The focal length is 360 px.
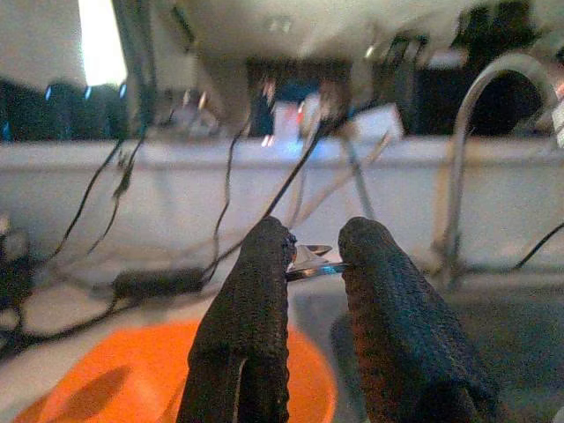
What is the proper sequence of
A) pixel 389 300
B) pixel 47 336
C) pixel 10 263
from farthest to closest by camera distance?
1. pixel 10 263
2. pixel 47 336
3. pixel 389 300

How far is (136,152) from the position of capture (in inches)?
21.30

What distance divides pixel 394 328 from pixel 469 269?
64.1 centimetres

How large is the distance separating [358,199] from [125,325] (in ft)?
1.27

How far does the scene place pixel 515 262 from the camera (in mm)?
624

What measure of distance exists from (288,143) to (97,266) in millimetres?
369

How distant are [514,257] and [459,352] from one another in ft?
2.24

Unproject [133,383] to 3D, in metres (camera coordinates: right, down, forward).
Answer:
(-0.120, 0.134, 0.277)

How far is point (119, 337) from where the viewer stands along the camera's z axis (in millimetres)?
301

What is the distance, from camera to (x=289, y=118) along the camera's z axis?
60.0 cm

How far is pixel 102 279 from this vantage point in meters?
0.57

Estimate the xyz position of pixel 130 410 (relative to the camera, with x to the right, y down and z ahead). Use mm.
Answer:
(-114, 144, 259)

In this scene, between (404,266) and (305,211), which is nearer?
(404,266)

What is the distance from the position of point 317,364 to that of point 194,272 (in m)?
0.34

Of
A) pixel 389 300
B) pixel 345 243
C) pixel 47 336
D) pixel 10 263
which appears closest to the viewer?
pixel 389 300

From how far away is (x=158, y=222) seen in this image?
1.891 ft

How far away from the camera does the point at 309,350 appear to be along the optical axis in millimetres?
287

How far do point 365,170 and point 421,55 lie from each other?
0.28 meters

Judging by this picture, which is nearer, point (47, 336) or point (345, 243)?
point (345, 243)

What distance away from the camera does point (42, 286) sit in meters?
0.56

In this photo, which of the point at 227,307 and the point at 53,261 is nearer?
the point at 227,307

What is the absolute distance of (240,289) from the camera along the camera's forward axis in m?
0.07

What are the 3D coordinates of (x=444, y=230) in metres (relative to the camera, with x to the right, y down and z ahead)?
(0.267, 0.030, 0.602)
